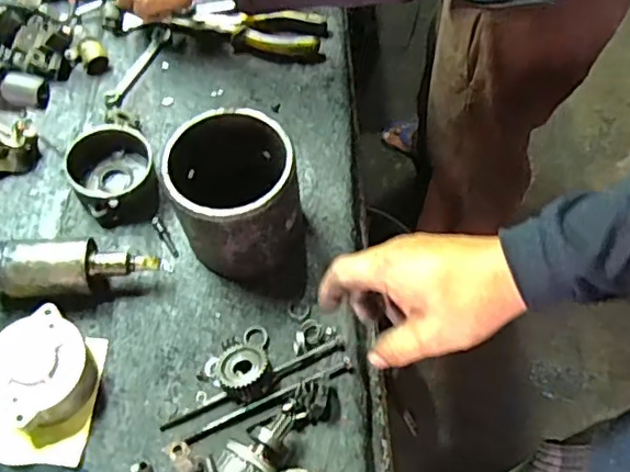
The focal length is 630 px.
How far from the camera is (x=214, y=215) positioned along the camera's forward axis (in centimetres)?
49.3

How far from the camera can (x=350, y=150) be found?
0.657 meters

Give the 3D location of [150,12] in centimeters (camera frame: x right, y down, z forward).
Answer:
(-17.9, -24.4, 69.1)

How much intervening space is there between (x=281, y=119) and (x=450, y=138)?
415 millimetres

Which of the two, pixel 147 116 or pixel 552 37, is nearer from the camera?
pixel 147 116

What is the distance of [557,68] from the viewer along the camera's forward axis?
833 millimetres

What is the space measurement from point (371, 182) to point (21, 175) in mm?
1106

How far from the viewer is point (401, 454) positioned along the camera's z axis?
1.333 m

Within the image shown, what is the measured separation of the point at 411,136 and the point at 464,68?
78.3 centimetres

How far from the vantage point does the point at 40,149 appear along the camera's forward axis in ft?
2.174

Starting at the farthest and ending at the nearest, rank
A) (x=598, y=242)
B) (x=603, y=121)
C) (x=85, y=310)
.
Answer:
(x=603, y=121), (x=85, y=310), (x=598, y=242)

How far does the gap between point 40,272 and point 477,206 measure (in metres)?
0.776

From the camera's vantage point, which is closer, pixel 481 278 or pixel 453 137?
pixel 481 278

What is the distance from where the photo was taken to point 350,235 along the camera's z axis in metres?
0.604

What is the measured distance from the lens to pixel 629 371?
1.338 metres

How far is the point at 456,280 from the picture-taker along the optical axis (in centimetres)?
41.5

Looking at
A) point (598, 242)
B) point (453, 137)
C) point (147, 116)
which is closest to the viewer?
point (598, 242)

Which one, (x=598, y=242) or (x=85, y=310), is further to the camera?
(x=85, y=310)

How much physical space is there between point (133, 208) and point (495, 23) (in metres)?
0.485

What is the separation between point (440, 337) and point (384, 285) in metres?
0.051

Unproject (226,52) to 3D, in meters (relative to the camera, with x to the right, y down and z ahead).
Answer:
(-0.105, -0.218, 0.749)

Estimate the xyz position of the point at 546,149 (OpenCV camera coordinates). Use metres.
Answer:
(0.612, -0.228, 1.675)

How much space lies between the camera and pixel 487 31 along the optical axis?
0.787m
